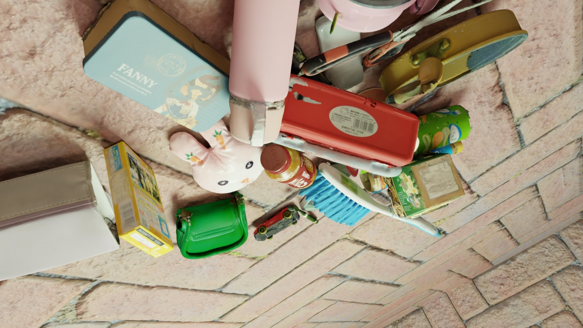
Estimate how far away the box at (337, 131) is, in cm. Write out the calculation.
Opposite edges: (284, 108), (414, 149)
Actual size parallel to the image plane ≈ 18.5 cm
Size in the image = √((414 − 284)² + (149 − 108)²) = 136 px
Focal length ≈ 420 px
Depth = focal length × actual size ÷ size in the image = 420 × 18.5 ÷ 136 = 57.1 cm
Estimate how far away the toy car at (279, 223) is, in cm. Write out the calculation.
Opposite edges: (254, 237), (297, 211)
Actual size parallel to the image plane ≈ 10.5 cm
Size in the image = √((297 − 254)² + (237 − 211)²) = 50 px
Depth = focal length × actual size ÷ size in the image = 420 × 10.5 ÷ 50 = 88.2 cm
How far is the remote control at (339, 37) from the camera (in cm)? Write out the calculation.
Opposite edges: (324, 15), (339, 88)
Actual size parallel to the image plane ≈ 10.0 cm
Size in the image = √((339 − 324)² + (88 − 15)²) = 75 px
Depth = focal length × actual size ÷ size in the image = 420 × 10.0 ÷ 75 = 56.0 cm
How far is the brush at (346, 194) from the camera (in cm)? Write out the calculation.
Opposite edges: (318, 166), (439, 237)
Actual size parallel to the image plane ≈ 27.5 cm
Size in the image = √((439 − 318)² + (237 − 166)²) = 140 px
Depth = focal length × actual size ÷ size in the image = 420 × 27.5 ÷ 140 = 82.5 cm
